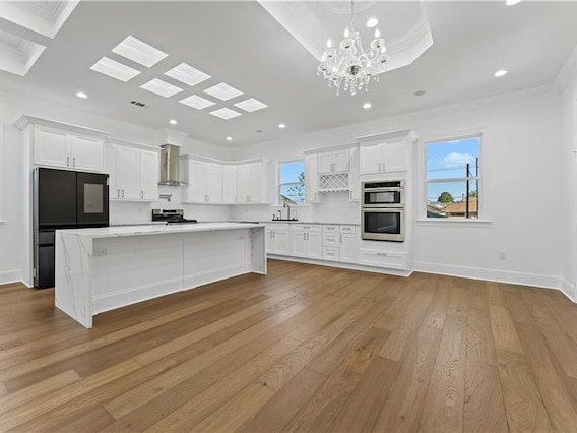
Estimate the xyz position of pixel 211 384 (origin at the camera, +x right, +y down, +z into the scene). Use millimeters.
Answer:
(-496, 1086, 1743)

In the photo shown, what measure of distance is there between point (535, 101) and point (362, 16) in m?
3.25

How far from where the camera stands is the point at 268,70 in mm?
3638

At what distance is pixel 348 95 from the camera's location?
4.44m

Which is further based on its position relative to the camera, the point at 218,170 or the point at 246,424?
the point at 218,170

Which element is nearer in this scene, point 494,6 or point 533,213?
point 494,6

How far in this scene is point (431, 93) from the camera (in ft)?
14.3

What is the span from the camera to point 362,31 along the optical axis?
10.6ft

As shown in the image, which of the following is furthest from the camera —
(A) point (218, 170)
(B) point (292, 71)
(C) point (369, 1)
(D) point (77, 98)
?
(A) point (218, 170)

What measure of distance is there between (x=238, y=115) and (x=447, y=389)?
5.19m

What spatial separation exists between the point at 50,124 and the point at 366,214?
18.1ft

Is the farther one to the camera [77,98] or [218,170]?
[218,170]

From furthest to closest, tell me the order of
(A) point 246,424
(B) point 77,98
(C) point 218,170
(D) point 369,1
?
(C) point 218,170
(B) point 77,98
(D) point 369,1
(A) point 246,424

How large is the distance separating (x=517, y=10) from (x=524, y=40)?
0.61m

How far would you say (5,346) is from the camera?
220 cm

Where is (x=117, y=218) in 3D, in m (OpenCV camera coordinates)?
(-3.50, 0.03, 5.49)

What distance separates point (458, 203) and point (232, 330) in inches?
177

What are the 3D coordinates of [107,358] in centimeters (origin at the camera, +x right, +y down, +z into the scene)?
(-137, 107, 202)

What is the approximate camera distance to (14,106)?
13.9 feet

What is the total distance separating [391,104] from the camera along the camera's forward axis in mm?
4789

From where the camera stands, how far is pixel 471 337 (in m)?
2.47

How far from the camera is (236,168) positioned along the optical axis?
757 cm

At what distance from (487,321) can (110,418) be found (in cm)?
332
